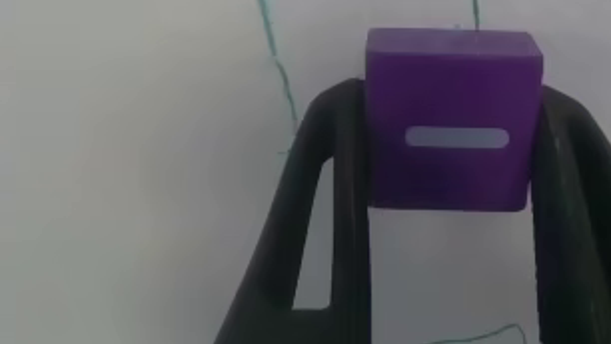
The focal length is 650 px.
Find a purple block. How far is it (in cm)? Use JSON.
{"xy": [452, 119], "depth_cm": 11.0}
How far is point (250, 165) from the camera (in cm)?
14.7
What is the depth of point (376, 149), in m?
0.113
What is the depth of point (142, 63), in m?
0.136
